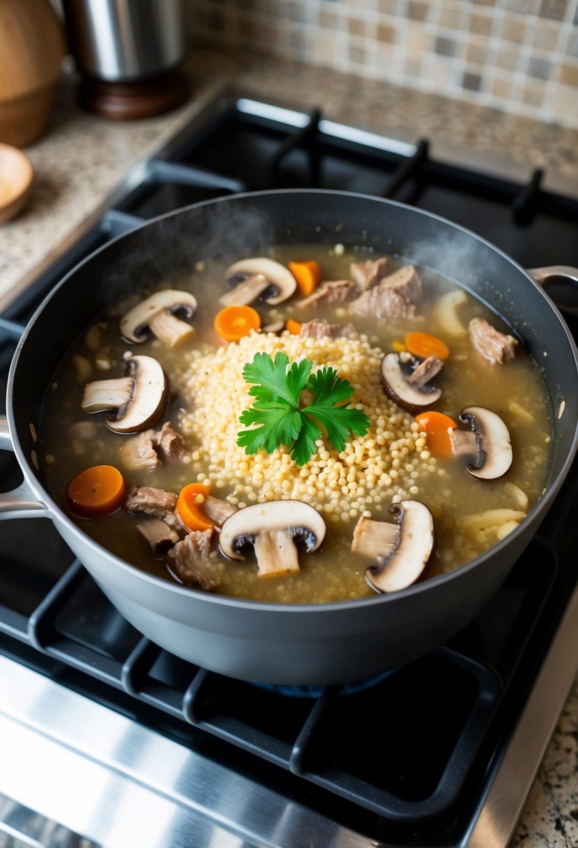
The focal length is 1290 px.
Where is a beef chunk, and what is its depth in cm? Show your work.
Pixel: (392, 296)
Edges: (356, 311), (420, 282)
Apparent size = √((420 - 356)² + (311 - 282)²) = 70 px
Actual size ≈ 3.8 cm
Depth = focal length · actual size / apparent size = 1290 · 3.8 / 70 = 70.0 cm
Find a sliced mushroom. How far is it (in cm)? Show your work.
Pixel: (273, 534)
Edges: (219, 541), (325, 528)
Apparent size = √((325 - 219)² + (541 - 528)²) = 107 px
Actual size ≈ 4.8 cm
Depth = focal length · actual size / apparent size = 1290 · 4.8 / 107 = 57.9 cm
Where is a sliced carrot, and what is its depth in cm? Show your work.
Pixel: (95, 491)
Edges: (69, 503), (123, 479)
Apparent size = √((123 - 69)² + (503 - 479)²) = 59 px
Actual size ≈ 2.8 cm
Depth = focal length · actual size / apparent size = 1290 · 2.8 / 59 = 61.2 cm
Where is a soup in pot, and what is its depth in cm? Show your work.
Pixel: (299, 427)
Edges: (40, 435), (549, 422)
Apparent size = √((549 - 40)² + (435 - 422)²) = 509 px
Actual size ≈ 24.7 cm
Depth = focal length · actual size / apparent size = 1290 · 24.7 / 509 = 62.6 cm
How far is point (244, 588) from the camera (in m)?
0.574
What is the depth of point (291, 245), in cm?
73.7
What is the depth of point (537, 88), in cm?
83.7
